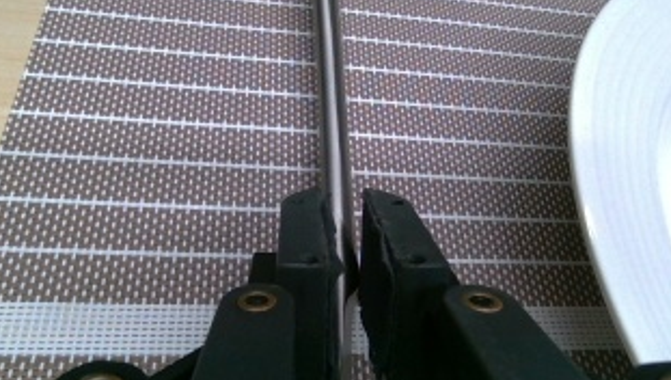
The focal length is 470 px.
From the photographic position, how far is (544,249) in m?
0.132

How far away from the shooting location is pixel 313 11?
5.94 inches

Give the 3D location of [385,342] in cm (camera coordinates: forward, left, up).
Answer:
(8.1, -0.8, -2.6)

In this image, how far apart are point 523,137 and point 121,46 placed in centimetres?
12.4

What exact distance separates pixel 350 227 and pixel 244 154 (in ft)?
0.138

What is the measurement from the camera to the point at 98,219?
0.356 feet

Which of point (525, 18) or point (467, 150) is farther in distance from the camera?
point (525, 18)

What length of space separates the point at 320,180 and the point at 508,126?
0.069 meters

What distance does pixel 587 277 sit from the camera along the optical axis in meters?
0.131

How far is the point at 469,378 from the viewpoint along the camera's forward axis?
63 millimetres

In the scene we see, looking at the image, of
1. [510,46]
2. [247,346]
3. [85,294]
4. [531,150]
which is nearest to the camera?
[247,346]

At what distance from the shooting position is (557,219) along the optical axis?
13.8 cm

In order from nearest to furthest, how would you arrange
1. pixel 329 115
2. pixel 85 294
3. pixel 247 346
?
1. pixel 247 346
2. pixel 85 294
3. pixel 329 115

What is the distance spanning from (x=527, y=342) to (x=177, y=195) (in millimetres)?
86

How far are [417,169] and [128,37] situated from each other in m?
0.093

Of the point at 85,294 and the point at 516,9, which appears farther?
the point at 516,9

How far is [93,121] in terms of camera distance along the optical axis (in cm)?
12.0

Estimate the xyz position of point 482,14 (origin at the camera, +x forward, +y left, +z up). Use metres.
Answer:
(0.176, -0.053, 0.064)

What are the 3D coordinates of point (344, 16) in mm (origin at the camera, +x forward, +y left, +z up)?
(160, -3, 58)

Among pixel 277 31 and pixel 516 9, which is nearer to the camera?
pixel 277 31

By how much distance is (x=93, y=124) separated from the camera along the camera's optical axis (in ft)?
0.394

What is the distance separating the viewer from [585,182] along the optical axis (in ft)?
0.327
